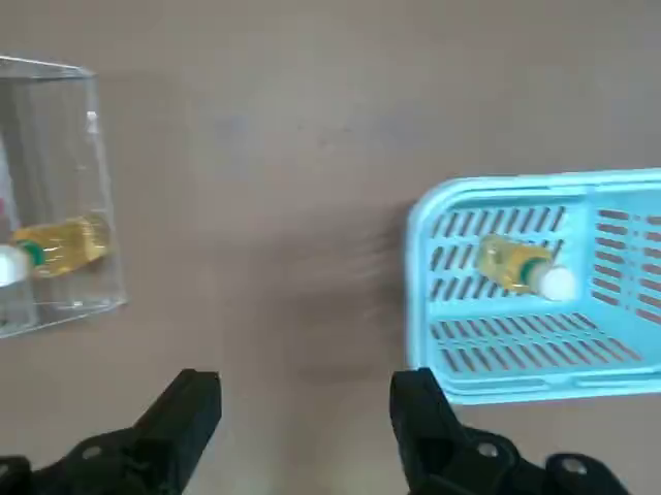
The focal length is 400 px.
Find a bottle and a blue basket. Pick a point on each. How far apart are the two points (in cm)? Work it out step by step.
Bottle: at (520, 267), depth ≈ 46.0 cm
Blue basket: at (494, 344), depth ≈ 49.7 cm
Gap across the image ≈ 9.9 cm
Depth gap = 49.7 - 46.0 = 3.7 cm
Distance = √(gap across the image² + depth gap²) = √(9.9² + 3.7²) = 10.6 cm
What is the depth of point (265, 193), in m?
0.544
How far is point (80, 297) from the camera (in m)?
0.564
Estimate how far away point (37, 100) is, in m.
0.508
